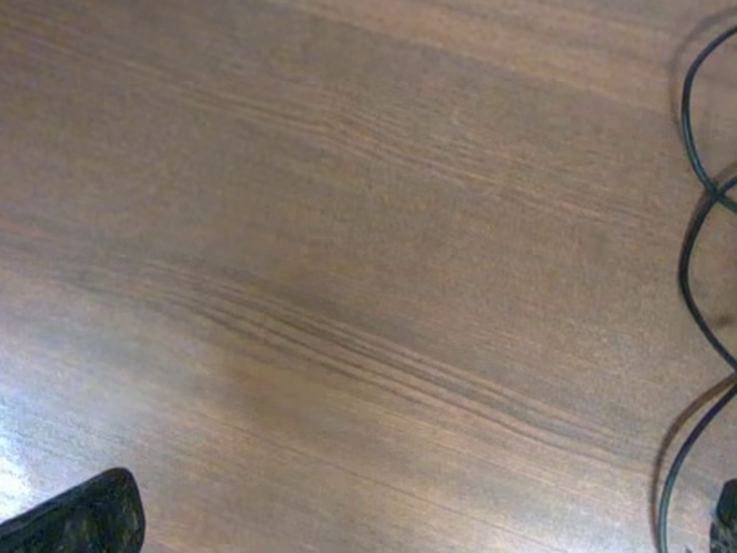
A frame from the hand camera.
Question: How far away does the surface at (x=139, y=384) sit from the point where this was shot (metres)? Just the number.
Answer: 0.486

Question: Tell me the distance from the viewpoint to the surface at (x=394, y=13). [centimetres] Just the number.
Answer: 49.0

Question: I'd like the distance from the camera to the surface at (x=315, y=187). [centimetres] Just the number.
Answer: 48.2

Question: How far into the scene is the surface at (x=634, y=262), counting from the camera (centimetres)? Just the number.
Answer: 43.3

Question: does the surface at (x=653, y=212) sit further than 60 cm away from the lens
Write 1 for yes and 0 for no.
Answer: 0

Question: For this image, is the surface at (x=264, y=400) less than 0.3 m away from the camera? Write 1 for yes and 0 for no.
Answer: 0

